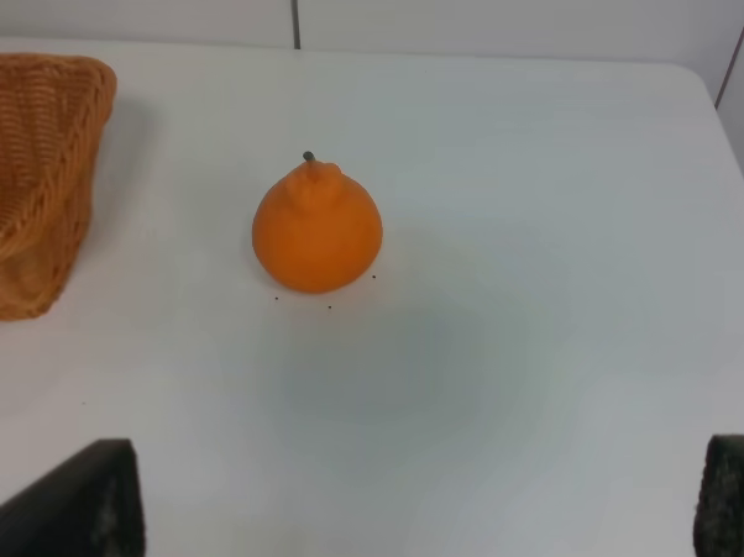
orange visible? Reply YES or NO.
YES
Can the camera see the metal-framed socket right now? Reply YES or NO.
NO
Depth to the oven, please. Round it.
This image doesn't seem to have an oven in it.
